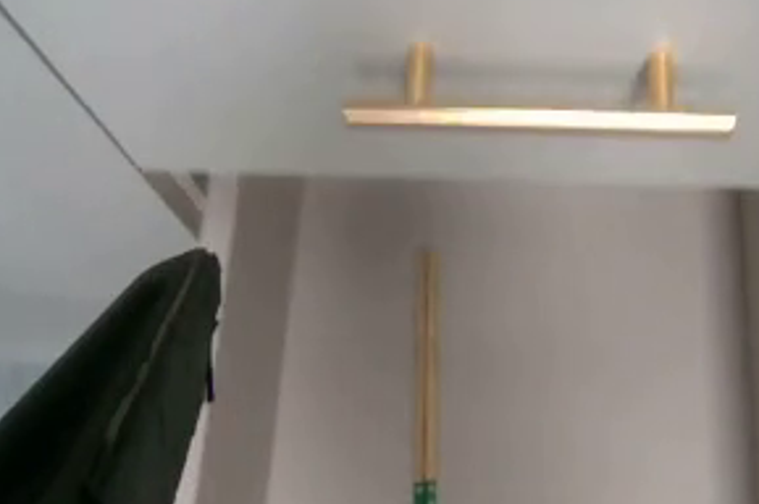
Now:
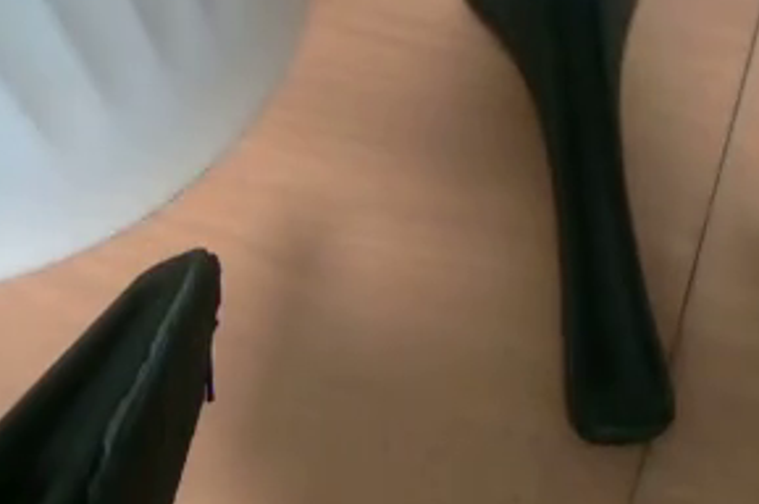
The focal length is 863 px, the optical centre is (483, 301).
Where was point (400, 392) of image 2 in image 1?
out of view
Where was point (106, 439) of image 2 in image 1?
on the gripper
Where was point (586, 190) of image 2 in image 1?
out of view
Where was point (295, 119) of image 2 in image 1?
out of view
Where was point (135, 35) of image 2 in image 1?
out of view
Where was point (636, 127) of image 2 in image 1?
out of view
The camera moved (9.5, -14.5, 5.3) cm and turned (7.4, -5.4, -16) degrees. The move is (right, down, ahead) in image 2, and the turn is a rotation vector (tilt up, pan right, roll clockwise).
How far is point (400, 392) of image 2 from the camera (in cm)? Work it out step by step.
In image 1: out of view, so can't triangulate
Depth ≈ 20.4 cm
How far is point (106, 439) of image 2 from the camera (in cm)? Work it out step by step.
In image 1: it moves with the camera, so can't triangulate
Depth ≈ 8.7 cm
